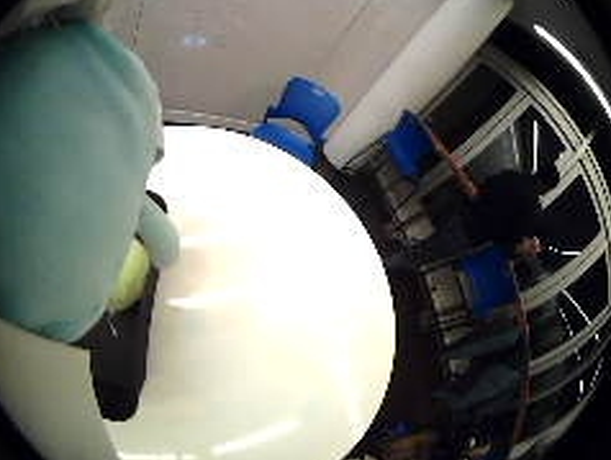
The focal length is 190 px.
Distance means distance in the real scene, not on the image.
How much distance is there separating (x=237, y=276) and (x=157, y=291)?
0.172 m

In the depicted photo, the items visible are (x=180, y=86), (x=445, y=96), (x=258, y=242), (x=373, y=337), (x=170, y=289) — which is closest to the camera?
(x=170, y=289)

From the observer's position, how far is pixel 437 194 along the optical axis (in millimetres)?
2488

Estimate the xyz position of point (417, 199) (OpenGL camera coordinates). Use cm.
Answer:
(166.3, 42.6, -259.5)

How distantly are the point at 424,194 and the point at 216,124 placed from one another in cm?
278.9

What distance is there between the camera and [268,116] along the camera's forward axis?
1289 mm

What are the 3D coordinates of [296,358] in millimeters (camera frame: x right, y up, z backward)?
(-16, -291, -390)

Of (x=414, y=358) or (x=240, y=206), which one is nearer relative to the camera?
(x=240, y=206)

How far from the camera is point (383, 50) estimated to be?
4.226ft

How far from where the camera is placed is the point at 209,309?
34.6 cm

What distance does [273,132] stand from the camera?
1.259 meters

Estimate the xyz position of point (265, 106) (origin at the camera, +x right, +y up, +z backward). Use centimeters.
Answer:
(-37.3, 118.4, -159.4)

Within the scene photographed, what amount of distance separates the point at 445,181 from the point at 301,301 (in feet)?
9.294

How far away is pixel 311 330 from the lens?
442 millimetres

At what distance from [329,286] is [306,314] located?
0.362 feet

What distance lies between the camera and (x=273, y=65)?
1.233 meters

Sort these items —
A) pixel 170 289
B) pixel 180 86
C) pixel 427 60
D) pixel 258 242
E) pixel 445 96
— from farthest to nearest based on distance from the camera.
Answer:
pixel 445 96, pixel 427 60, pixel 180 86, pixel 258 242, pixel 170 289

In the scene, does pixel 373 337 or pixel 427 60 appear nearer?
pixel 373 337

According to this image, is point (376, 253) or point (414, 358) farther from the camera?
point (414, 358)

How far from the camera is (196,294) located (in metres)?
0.345

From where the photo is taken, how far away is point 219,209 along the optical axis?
0.456 metres

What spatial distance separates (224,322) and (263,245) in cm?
20.6

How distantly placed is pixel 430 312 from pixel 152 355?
8.451 ft
